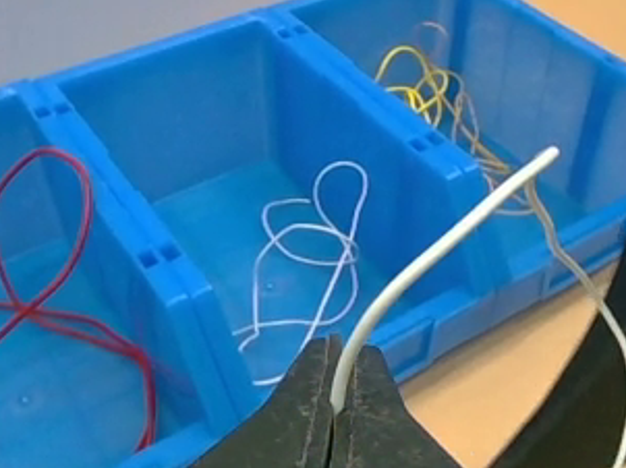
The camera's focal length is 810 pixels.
**Question:** distance camera the spot at pixel (486, 5)
**Answer:** Around 21.9 inches

**Question:** distance camera the spot at pixel (32, 135)
**Answer:** Around 18.9 inches

**Question:** distance camera the spot at pixel (421, 293)
**Answer:** Around 18.3 inches

**Question:** distance camera the spot at pixel (249, 40)
**Answer:** Around 20.7 inches

